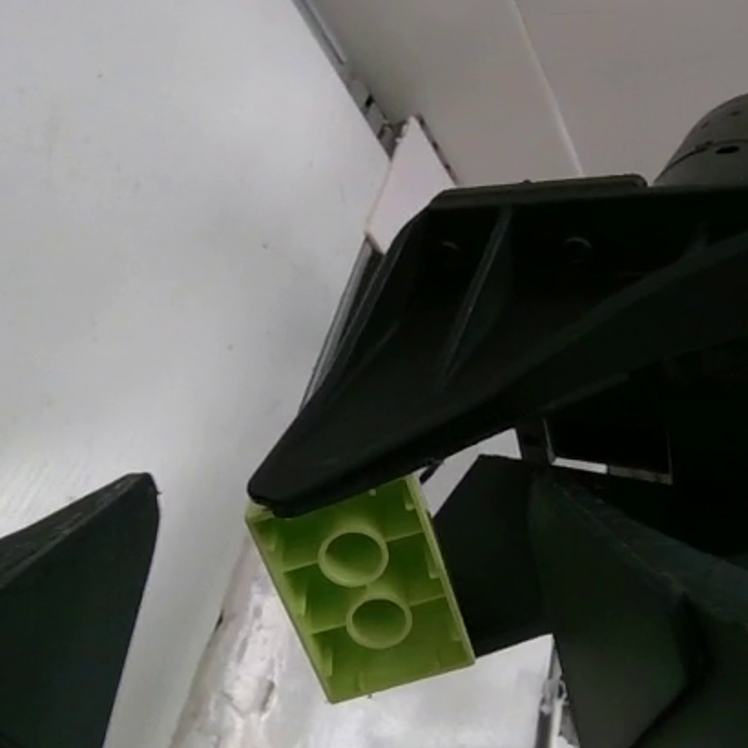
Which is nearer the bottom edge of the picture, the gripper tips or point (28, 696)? Point (28, 696).
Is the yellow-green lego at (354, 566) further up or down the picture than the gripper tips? Down.
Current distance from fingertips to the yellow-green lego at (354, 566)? Approximately 1.7 centimetres.
